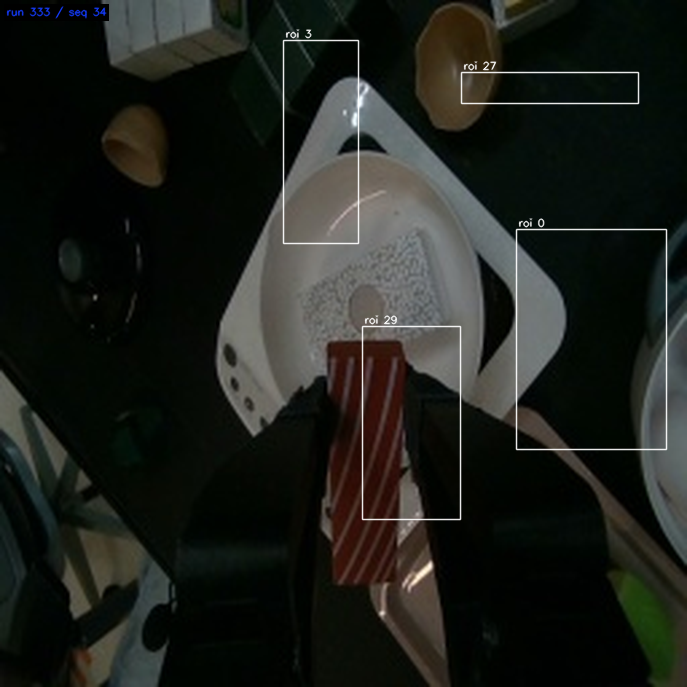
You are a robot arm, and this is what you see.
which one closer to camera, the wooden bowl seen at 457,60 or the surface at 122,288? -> wooden bowl seen at 457,60
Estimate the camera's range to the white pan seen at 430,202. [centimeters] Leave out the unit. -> 19.0
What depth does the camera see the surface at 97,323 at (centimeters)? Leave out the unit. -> 35.2
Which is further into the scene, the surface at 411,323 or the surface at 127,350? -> surface at 127,350
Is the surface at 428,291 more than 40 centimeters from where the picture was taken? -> No
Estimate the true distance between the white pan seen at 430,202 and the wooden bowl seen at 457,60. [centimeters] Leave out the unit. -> 6.6
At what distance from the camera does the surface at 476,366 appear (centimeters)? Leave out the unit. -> 18.4
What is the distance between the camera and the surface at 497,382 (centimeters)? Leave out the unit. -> 20.4
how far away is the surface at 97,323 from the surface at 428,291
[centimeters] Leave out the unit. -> 29.5
